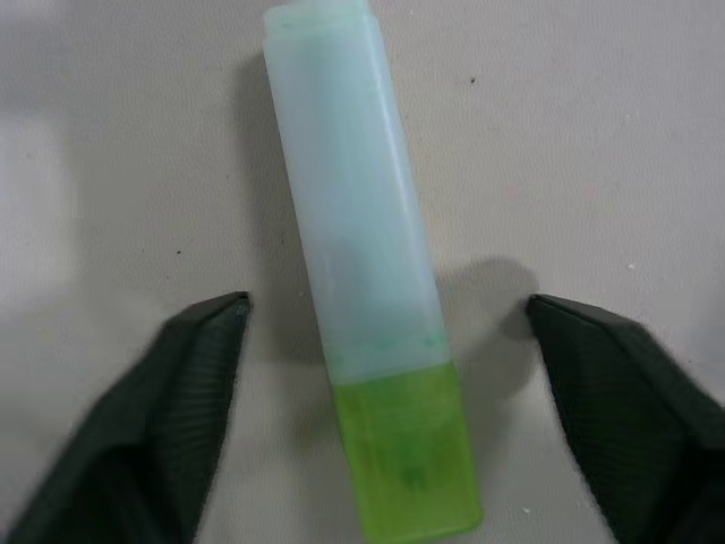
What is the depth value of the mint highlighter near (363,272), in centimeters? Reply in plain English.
The mint highlighter near (363,272) has a depth from the camera of 8.7 cm.
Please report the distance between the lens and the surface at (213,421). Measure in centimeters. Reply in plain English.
The surface at (213,421) lies at roughly 7.8 cm from the camera.
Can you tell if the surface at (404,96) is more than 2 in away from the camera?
Yes.
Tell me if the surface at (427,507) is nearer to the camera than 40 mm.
No.
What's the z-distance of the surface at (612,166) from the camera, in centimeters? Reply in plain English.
The estimated depth of the surface at (612,166) from the camera is 9.9 cm.
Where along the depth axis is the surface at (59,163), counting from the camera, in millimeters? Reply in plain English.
The camera is separated from the surface at (59,163) by 98 mm.
